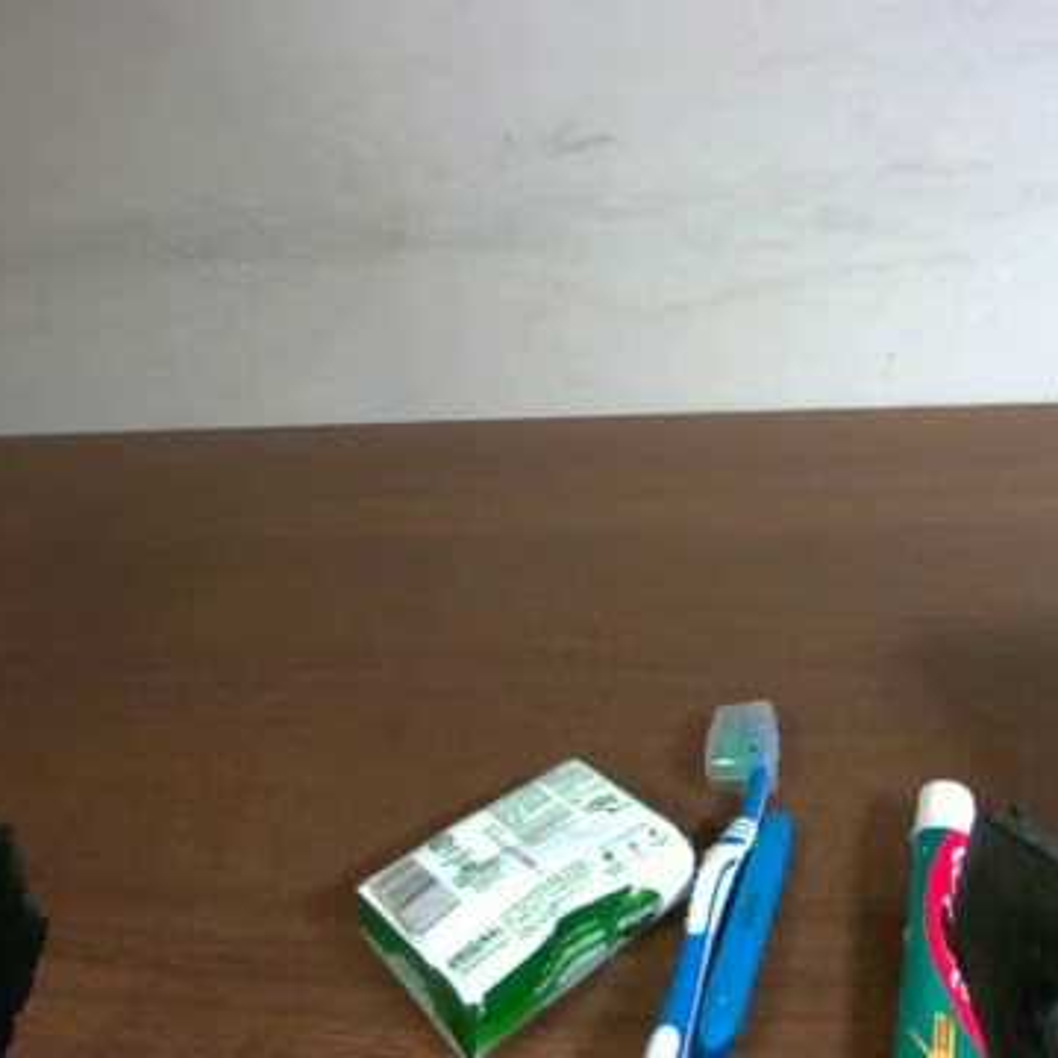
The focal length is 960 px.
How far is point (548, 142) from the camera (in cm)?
55.2
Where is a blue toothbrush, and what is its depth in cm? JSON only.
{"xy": [700, 947], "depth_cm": 25.7}
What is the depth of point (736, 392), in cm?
61.2
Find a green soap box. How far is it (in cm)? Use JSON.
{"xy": [524, 900], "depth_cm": 25.8}
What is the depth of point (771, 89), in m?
0.524
